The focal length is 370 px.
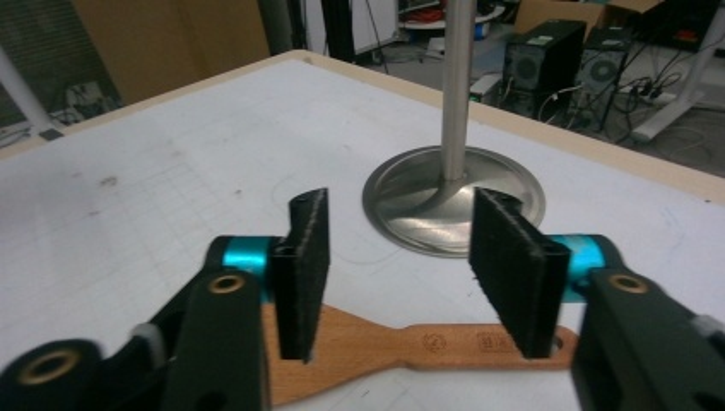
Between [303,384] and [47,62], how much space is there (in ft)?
8.483

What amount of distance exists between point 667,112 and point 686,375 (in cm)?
187.6

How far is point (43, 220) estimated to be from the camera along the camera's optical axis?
0.349 meters

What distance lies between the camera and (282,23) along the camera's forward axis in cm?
208.6

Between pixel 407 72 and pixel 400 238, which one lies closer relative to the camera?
pixel 400 238

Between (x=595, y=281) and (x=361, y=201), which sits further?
(x=361, y=201)

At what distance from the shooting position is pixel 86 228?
1.082 feet

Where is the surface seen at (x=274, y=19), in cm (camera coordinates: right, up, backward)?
(-50.5, 106.3, -212.4)

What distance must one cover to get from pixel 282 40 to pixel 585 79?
160.4cm

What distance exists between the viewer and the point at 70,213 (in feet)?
1.154

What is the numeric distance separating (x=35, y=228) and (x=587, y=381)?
436mm

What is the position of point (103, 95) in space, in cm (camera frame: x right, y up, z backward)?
(-140.7, 59.7, -200.2)

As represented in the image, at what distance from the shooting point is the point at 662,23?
2170 mm

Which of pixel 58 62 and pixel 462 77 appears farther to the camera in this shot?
pixel 58 62

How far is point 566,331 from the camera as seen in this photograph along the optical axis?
200 millimetres

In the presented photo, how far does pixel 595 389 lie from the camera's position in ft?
0.218

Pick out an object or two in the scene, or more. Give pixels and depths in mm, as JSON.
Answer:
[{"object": "handle", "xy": [407, 350], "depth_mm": 200}]

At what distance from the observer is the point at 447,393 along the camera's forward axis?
0.621 ft
